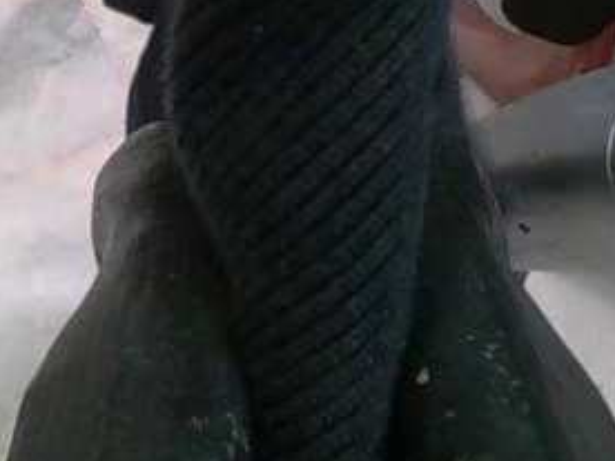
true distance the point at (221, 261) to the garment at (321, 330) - 0.9 cm
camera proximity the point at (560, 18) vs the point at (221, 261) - the point at (221, 261)
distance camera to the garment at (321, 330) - 5.9 cm
